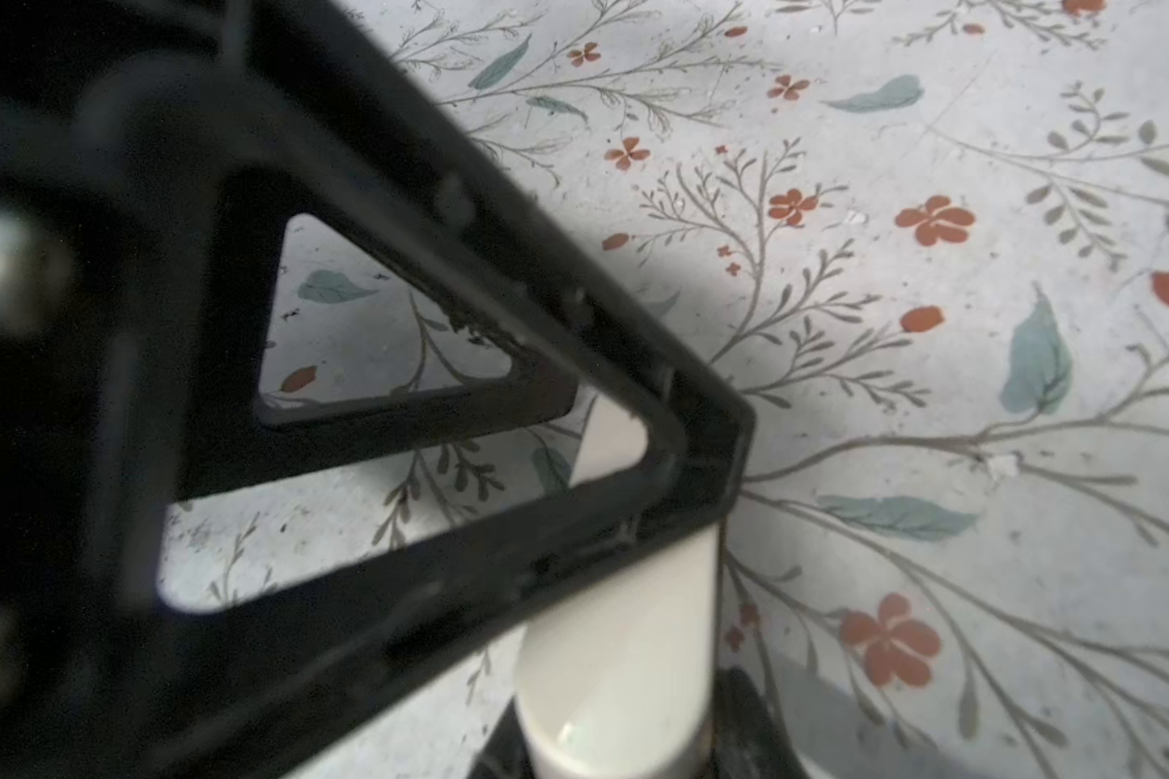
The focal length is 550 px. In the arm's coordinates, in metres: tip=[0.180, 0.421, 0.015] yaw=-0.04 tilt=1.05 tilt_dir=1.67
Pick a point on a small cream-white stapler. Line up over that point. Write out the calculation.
Small cream-white stapler: pixel (620, 717)
Spot straight below the gripper: (630, 701)
Offset right in the picture ≈ 0.006 m
Offset up in the picture ≈ -0.005 m
Picture right, in the arm's axes = (cos(yaw), sin(yaw)) = (cos(-0.04), sin(-0.04)) = (0.999, -0.040)
Picture up, in the arm's axes = (-sin(yaw), cos(yaw)) = (0.040, 0.999)
Move = offset right · picture right + offset up · picture up = 0.006 · (0.999, -0.040) + (-0.005) · (0.040, 0.999) = (0.006, -0.005) m
Target = tip + move = (0.180, 0.421) + (0.006, -0.005) = (0.186, 0.416) m
Distance to move = √(0.006² + (-0.005)²) = 0.008 m
Lined up before moving (within 0.02 m)? 0.008 < 0.02, so yes
